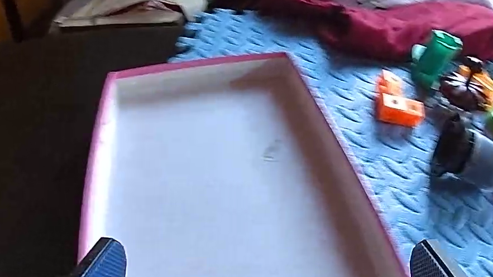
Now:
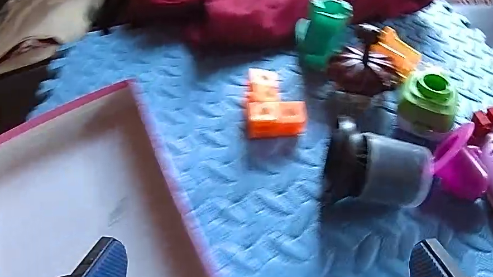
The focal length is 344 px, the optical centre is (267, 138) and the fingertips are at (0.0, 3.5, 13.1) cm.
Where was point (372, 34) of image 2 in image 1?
[475, 66]
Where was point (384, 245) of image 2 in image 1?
[471, 214]
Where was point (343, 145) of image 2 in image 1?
[459, 132]
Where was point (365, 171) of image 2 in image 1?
[470, 153]
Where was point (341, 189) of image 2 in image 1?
[450, 165]
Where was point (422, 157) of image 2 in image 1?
out of view
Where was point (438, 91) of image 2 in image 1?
out of view
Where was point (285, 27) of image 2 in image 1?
[404, 47]
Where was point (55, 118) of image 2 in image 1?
[212, 65]
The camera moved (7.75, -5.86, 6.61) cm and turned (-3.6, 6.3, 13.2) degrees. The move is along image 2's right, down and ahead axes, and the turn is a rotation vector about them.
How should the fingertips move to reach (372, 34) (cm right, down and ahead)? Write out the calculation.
Match in image 1: (475, 66)
Lens distortion: too large to triangulate
Depth ≈ 25.6 cm
Right of the camera ≈ 8.4 cm
Down from the camera ≈ -8.3 cm
From the fingertips = (right, down, depth) - fingertips = (8.4, -8.3, 25.6) - (0.0, 3.5, 13.1) = (8.4, -11.8, 12.5) cm
Is that point where the fingertips would close? no
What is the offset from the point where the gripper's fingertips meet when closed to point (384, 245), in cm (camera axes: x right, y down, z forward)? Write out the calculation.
Match in image 1: (471, 214)
Lens distortion: significant, but it mostly cancels in the depth
Corrected for the turn = (471, 214) rotated by (3.6, -6.3, -13.2) degrees = (430, 147)
Parallax in y = 147 - 245 = -98 px
Pixels from centre = 147 - 138 = 9 px
Depth = (focal length · move down - pixels from centre · move ahead) / parallax = (344 · (-5.86) - 9 · 6.61) / (-98) = (-2015.84 - 59.49) / (-98) = -2075.33 / (-98) = 21.2 cm
Right of the camera ≈ 7.8 cm
Down from the camera ≈ 7.1 cm
From the fingertips = (right, down, depth) - fingertips = (7.8, 7.1, 21.2) - (0.0, 3.5, 13.1) = (7.8, 3.6, 8.1) cm
Is that point where the fingertips would close? no
